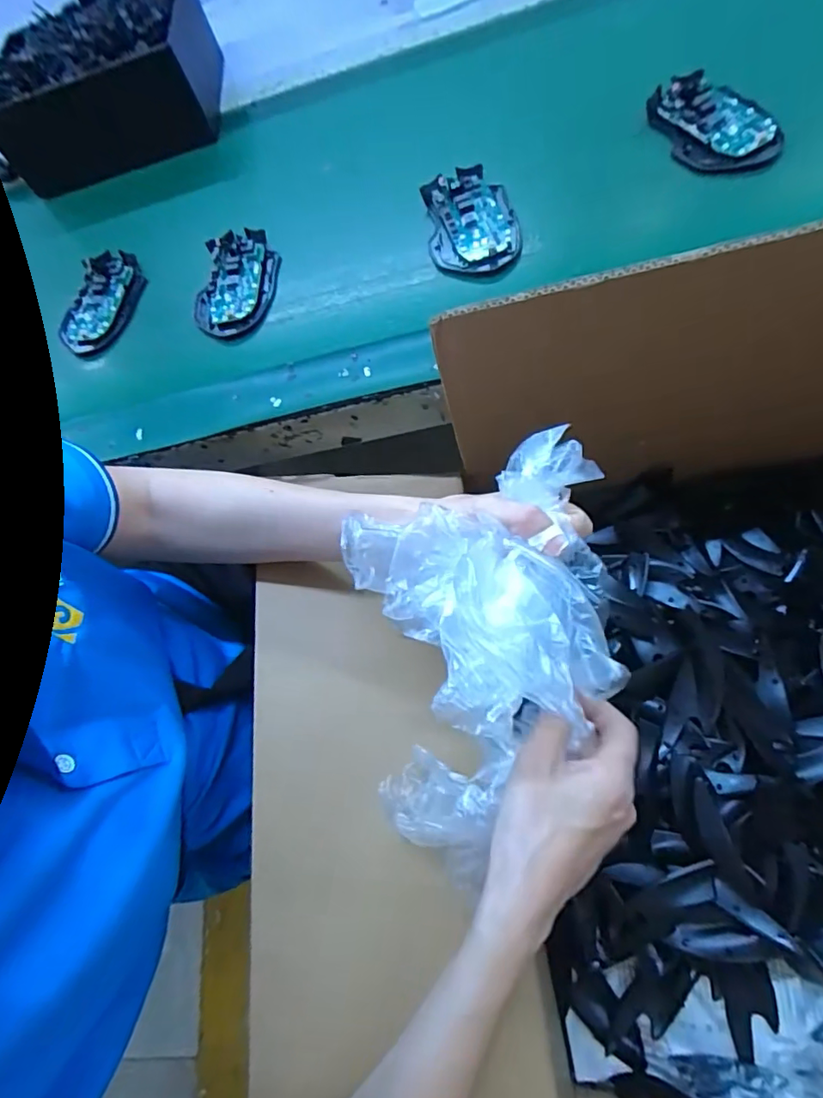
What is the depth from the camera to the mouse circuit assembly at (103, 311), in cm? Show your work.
Opposite edges: (122, 251), (83, 359)
Real size across the line of sight: about 11.5 cm
Size in pixels = sqrt((122 - 83)^2 + (359 - 251)^2) = 115 px
Focal length: about 520 px
Distance = focal length * real size / size in pixels = 520 * 11.5 / 115 = 52.0 cm
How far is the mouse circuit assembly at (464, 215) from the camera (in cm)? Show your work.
Opposite edges: (476, 164), (476, 278)
Real size across the line of sight: about 9.7 cm
Size in pixels = 278 - 164 = 114 px
Distance = focal length * real size / size in pixels = 520 * 9.7 / 114 = 44.2 cm
